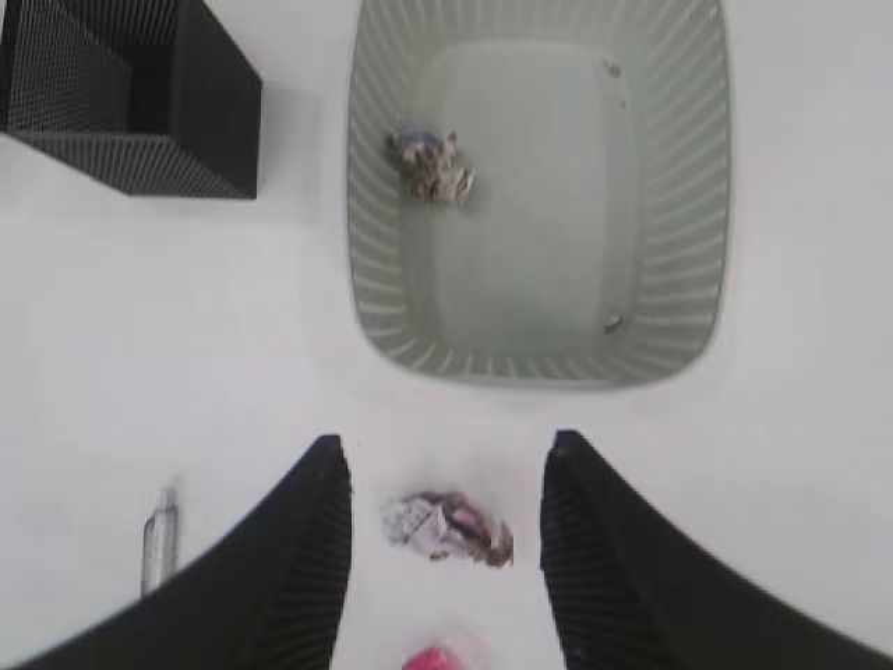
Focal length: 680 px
The pen holder at (134, 91) relative to the end effector axis, up/down, as seen from the wrist camera? Use centimeters. Tell me briefly. Answer: Approximately 2.5 centimeters up.
Lateral offset, tool tip to the pen holder at (134, 91)? Use centimeters. Tell me briefly. Answer: Probably 16.2 centimeters to the left.
What's the depth of the pen holder at (134, 91) in this frame? Use centimeters. Tell me briefly. Answer: 37.7 centimeters, roughly.
